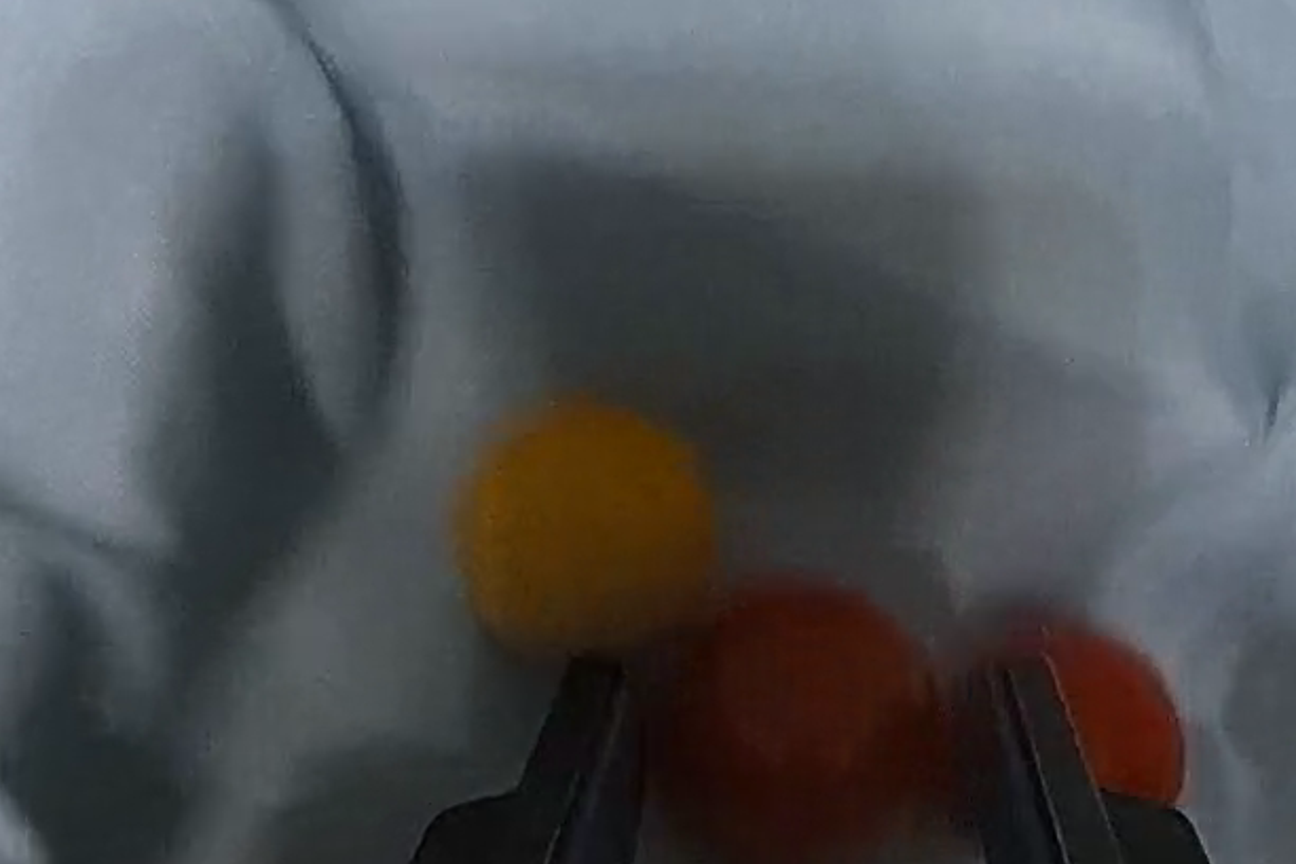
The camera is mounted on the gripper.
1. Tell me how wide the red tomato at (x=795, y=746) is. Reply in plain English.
Approximately 1 inch.
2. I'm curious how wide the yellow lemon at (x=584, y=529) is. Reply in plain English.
I'd put it at 1 inch.
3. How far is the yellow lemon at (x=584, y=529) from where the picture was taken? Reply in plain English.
Looks like 5 inches.
